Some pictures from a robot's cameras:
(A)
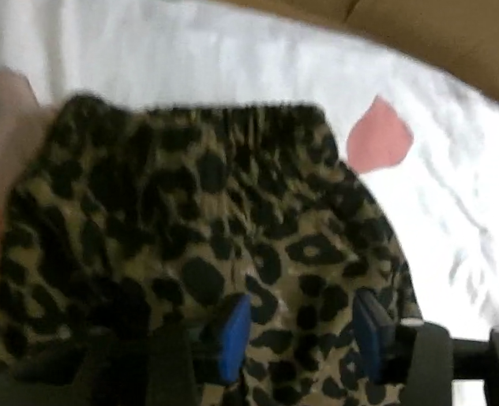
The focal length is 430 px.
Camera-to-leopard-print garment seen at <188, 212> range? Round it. About 20 cm.
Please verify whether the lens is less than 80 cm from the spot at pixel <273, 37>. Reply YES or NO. YES.
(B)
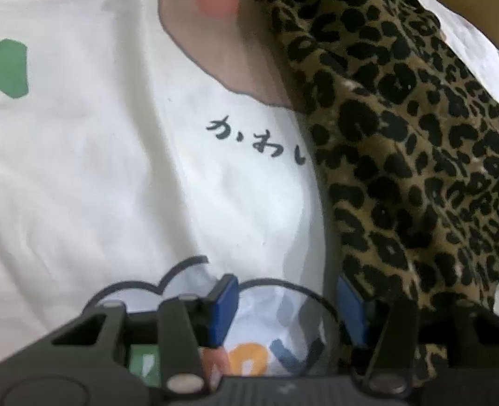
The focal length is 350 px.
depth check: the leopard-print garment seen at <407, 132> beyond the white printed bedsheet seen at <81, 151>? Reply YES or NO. YES.
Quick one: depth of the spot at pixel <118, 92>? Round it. About 19 cm.
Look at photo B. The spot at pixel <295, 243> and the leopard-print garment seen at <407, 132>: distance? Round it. About 10 cm.
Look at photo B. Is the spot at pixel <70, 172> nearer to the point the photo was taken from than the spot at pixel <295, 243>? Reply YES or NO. YES.
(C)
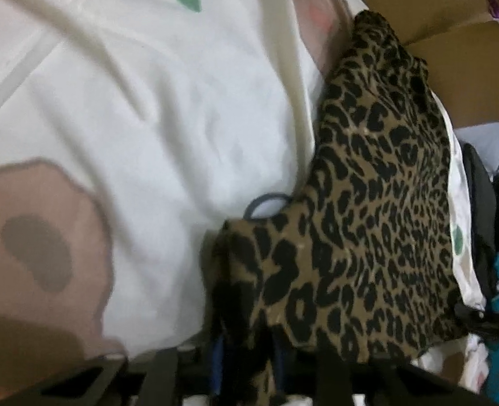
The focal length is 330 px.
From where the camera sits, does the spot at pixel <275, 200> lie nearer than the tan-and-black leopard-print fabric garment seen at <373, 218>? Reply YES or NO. YES.
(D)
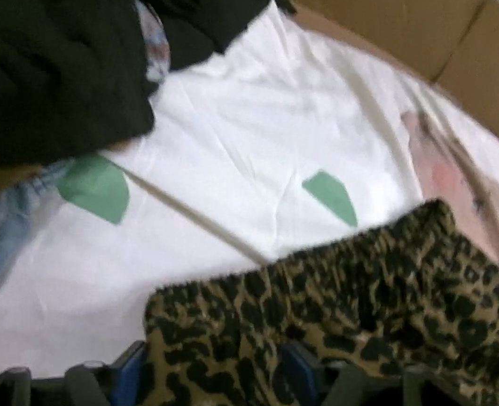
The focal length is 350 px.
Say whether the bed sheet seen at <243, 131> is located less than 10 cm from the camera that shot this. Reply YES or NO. NO.
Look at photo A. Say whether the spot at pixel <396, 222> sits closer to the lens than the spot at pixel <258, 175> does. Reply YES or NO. NO.
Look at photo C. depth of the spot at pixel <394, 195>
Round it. About 30 cm.
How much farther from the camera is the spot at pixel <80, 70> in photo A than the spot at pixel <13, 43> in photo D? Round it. 14 cm.
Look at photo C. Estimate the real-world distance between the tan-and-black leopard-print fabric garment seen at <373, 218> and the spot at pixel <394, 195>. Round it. About 5 cm.
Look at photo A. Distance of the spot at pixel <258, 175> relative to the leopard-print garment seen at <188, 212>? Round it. About 6 cm.
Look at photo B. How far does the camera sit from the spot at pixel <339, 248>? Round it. About 21 cm.
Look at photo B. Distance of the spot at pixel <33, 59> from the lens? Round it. About 18 cm.
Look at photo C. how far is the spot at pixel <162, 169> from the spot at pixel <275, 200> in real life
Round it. About 7 cm.
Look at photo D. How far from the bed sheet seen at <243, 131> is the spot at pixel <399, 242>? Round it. About 16 cm.
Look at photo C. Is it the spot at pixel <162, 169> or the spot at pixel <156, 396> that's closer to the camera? The spot at pixel <156, 396>.
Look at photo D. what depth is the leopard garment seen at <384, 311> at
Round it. About 22 cm.
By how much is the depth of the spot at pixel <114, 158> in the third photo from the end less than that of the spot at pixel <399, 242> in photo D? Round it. 8 cm.
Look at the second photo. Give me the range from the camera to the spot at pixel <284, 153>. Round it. About 22 cm.
